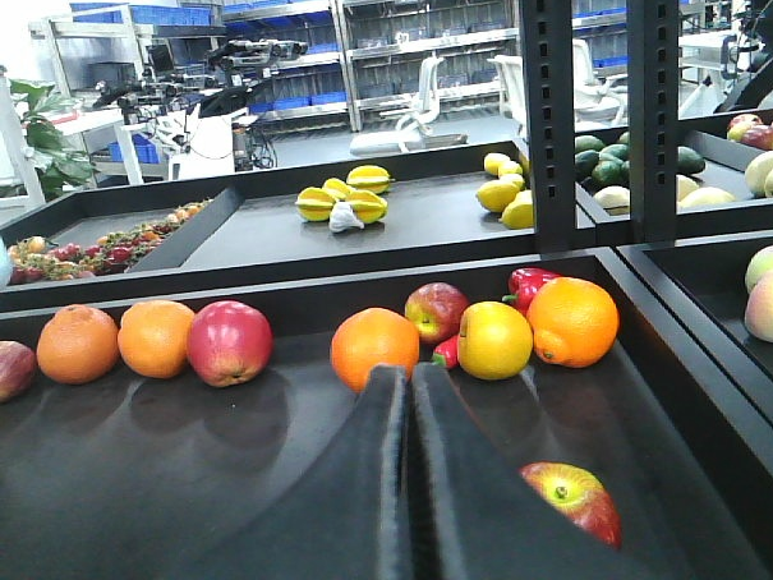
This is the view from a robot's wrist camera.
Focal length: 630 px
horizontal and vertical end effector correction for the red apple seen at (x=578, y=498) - right 10.8 cm, down 21.2 cm
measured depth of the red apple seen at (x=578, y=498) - 39.2 cm
